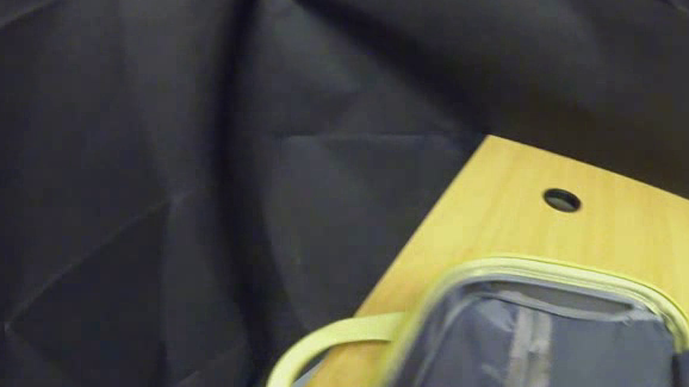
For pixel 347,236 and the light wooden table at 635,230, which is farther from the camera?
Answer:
Pixel 347,236.
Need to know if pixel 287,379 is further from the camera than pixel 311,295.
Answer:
No.
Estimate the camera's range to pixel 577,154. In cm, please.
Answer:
About 53.7 centimetres.
